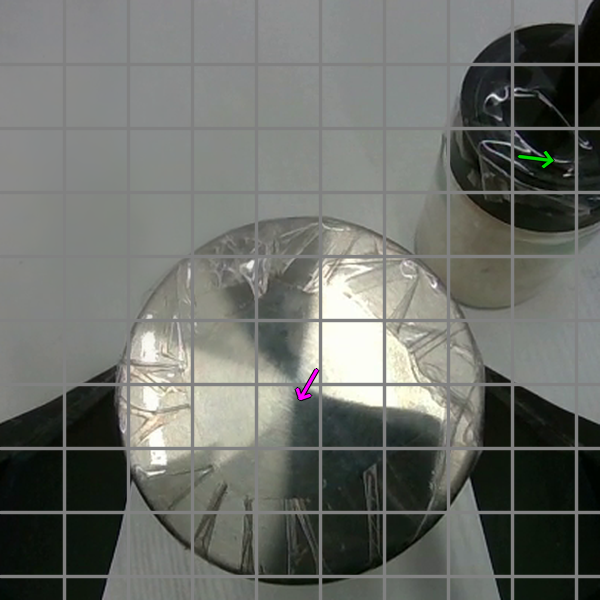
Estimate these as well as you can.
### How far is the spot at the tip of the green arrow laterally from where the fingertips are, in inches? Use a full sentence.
Taken left-right from the claw, the spot at the tip of the green arrow is located 2.8 inches to the right.

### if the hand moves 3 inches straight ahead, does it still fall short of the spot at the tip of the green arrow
No.

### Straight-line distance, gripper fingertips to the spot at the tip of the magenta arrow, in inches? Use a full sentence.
Measured from the fingertips, the spot at the tip of the magenta arrow is 1.8 inches away.

